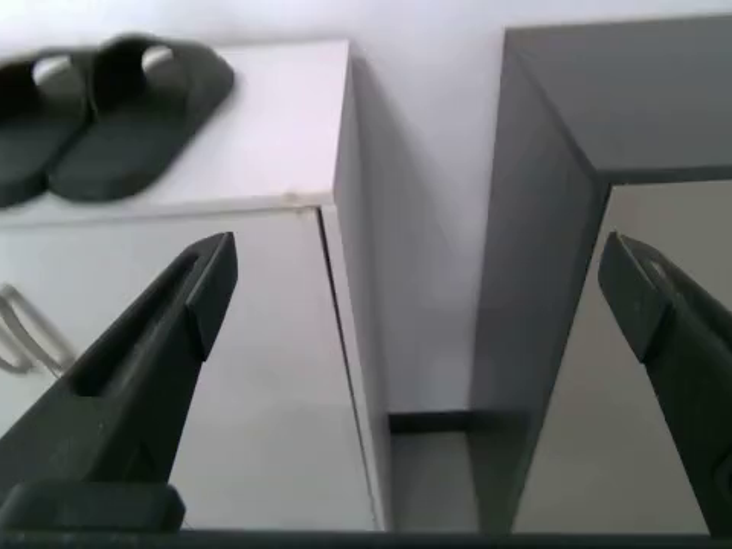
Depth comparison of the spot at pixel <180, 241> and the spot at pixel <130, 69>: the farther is the spot at pixel <130, 69>.
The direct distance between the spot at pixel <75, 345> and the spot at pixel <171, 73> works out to 23 cm.
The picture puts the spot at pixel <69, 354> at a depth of 39 cm.
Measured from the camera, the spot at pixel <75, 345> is 39 cm away.
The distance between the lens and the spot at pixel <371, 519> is 59 cm.
